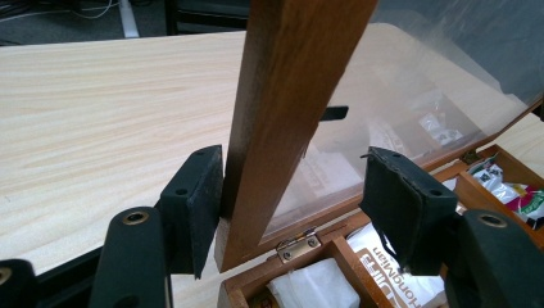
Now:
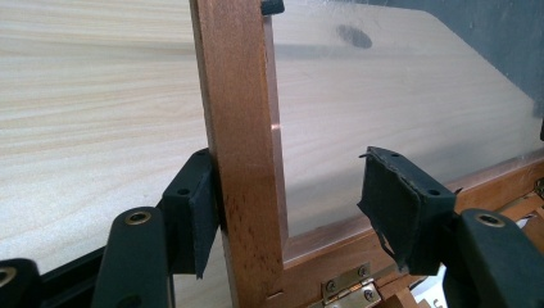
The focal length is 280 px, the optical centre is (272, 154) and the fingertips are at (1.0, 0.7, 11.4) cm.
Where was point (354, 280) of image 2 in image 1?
[301, 234]
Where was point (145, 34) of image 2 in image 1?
[142, 79]
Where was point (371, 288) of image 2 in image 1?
[313, 238]
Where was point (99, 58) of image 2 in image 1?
[106, 104]
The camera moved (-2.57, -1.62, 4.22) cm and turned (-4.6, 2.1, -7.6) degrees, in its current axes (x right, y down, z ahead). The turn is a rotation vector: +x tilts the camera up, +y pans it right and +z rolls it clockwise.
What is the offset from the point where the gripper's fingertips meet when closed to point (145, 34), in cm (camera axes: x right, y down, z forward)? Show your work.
In image 1: (142, 79)
Lens distortion: small
Corrected for the turn = (142, 79) rotated by (4.6, -2.1, 7.6) degrees = (139, 35)
Shift in x = 139 - 145 = -6 px, too small to triangulate
Depth ~ 23.5 cm
Right of the camera = (x - centre x) * depth / focal length = (145 - 272) * 23.5 / 280 = -10.7 cm
Down from the camera = (y - centre y) * depth / focal length = (34 - 154) * 23.5 / 280 = -10.1 cm
Offset = (right, down, depth) - fingertips = (-10.7, -10.1, 23.5) - (1.0, 0.7, 11.4) = (-11.7, -10.8, 12.1) cm
Would closing now pinch that exact spot? no
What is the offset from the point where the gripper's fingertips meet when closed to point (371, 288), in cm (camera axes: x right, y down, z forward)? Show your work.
In image 1: (313, 238)
Lens distortion: small
Corrected for the turn = (313, 238) rotated by (4.6, -2.1, 7.6) degrees = (292, 218)
Shift in x = 292 - 371 = -79 px
Pixels from centre = 292 - 272 = 20 px
Depth = (focal length * move right - pixels from centre * move ahead) / shift = (280 * (-2.57) - 20 * 4.22) / (-79) = (-719.6 - 84.4) / (-79) = -804 / (-79) = 10.2 cm
Right of the camera = (x - centre x) * depth / focal length = (371 - 272) * 10.2 / 280 = 3.6 cm
Down from the camera = (y - centre y) * depth / focal length = (288 - 154) * 10.2 / 280 = 4.9 cm
Offset = (right, down, depth) - fingertips = (3.6, 4.9, 10.2) - (1.0, 0.7, 11.4) = (2.6, 4.2, -1.2) cm
Would closing now pinch that exact spot? no
